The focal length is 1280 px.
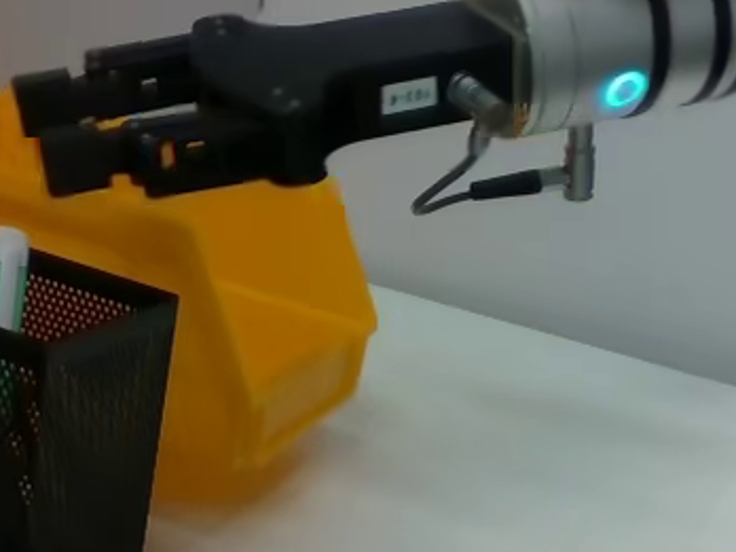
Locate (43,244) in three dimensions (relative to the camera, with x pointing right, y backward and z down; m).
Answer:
(-0.124, -0.496, -0.012)

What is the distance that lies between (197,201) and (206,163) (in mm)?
233

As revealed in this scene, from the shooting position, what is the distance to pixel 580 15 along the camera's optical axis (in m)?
0.378

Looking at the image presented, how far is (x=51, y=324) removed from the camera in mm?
436

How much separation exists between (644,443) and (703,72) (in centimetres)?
33.8

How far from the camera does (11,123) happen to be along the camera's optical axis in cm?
63.3

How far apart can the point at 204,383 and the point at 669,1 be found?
0.216m

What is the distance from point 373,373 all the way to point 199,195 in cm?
16.5

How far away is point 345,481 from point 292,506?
43 millimetres

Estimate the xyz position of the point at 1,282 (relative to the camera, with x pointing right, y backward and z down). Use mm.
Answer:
(-115, -404, 2)

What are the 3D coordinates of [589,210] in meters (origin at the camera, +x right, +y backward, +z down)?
(0.149, -0.873, -0.044)

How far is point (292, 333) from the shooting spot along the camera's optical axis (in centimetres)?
59.6

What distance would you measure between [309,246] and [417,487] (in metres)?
0.122

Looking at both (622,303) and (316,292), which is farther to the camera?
(622,303)

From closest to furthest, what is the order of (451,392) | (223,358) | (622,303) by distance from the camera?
(223,358) → (451,392) → (622,303)

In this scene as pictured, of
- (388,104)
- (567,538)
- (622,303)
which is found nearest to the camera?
(388,104)

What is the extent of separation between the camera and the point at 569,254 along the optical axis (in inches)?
34.75

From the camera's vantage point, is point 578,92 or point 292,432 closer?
point 578,92

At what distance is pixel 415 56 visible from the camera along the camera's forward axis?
1.232ft

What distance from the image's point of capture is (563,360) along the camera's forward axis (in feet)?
2.647

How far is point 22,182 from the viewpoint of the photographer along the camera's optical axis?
1.604 feet

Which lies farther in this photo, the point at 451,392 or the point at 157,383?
the point at 451,392

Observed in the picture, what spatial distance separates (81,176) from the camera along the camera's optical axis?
381 mm
